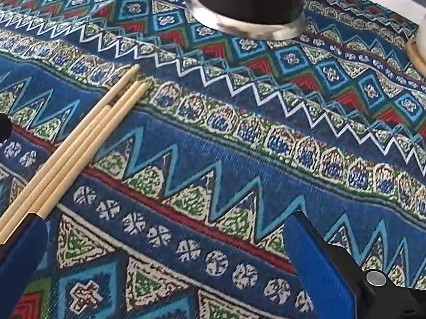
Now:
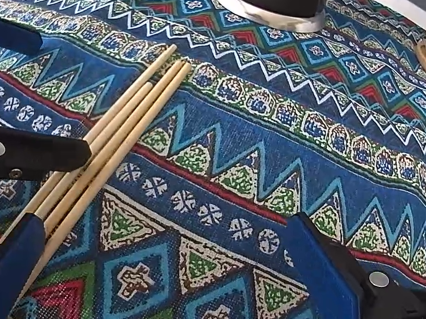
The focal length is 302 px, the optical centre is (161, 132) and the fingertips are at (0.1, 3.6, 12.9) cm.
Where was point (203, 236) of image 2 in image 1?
[151, 257]
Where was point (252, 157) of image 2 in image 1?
[207, 177]
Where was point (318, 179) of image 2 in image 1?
[278, 198]
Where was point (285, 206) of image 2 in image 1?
[237, 227]
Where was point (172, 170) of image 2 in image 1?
[126, 193]
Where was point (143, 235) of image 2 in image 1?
[94, 255]
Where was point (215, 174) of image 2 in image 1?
[167, 196]
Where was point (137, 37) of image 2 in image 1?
[106, 59]
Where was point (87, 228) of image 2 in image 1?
[46, 247]
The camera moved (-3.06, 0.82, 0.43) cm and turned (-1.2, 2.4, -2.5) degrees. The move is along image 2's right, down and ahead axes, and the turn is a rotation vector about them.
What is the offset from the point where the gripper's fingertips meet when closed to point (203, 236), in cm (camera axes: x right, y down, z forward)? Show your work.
Same point in image 1: (151, 257)
Lens distortion: small
Without the rotation = (151, 257) rotated by (1.2, -2.4, 2.5) degrees = (133, 249)
Shift in x = 133 - 203 = -70 px
Pixels from centre = 133 - 161 = -28 px
Depth = (focal length · move right - pixels from centre · move ahead) / shift = (302 · (-3.06) - (-28) · 0.43) / (-70) = (-924.12 - (-12.04)) / (-70) = -912.08 / (-70) = 13.0 cm
Right of the camera ≈ 1.9 cm
Down from the camera ≈ 4.7 cm
From the fingertips = (right, down, depth) - fingertips = (1.9, 4.7, 13.0) - (0.1, 3.6, 12.9) = (1.8, 1.1, 0.1) cm
Between the fingers? maybe
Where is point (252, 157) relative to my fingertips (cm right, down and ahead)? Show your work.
Same point in image 1: (207, 177)
Lens distortion: small
Without the rotation = (207, 177) rotated by (1.2, -2.4, 2.5) degrees = (192, 172)
Shift in x = 192 - 252 = -60 px
Pixels from centre = 192 - 161 = 31 px
Depth = (focal length · move right - pixels from centre · move ahead) / shift = (302 · (-3.06) - 31 · 0.43) / (-60) = (-924.12 - 13.33) / (-60) = -937.45 / (-60) = 15.6 cm
Right of the camera ≈ 4.9 cm
Down from the camera ≈ 1.3 cm
From the fingertips = (right, down, depth) - fingertips = (4.9, 1.3, 15.6) - (0.1, 3.6, 12.9) = (4.8, -2.3, 2.7) cm
Between the fingers? no
